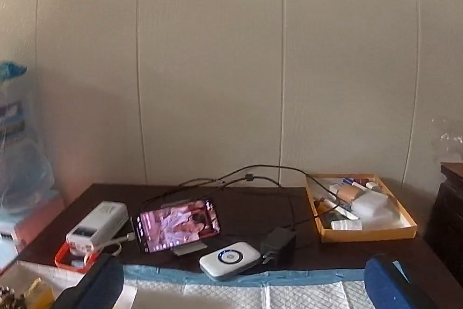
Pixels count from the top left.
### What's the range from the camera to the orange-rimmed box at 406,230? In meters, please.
0.510 m

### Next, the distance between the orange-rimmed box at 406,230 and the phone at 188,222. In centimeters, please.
43.1 cm

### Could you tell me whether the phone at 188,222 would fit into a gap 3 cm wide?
No

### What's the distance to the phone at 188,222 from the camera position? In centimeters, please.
51.7 cm

